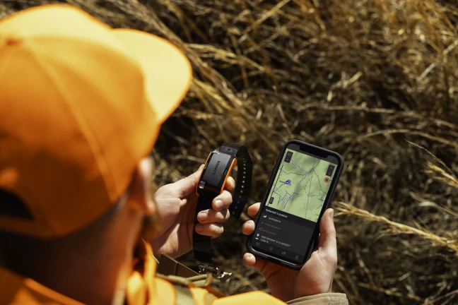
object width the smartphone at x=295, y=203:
7 centimetres
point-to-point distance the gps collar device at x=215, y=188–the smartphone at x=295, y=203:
10 centimetres
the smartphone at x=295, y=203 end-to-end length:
14 centimetres
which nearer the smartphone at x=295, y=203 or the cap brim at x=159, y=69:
the cap brim
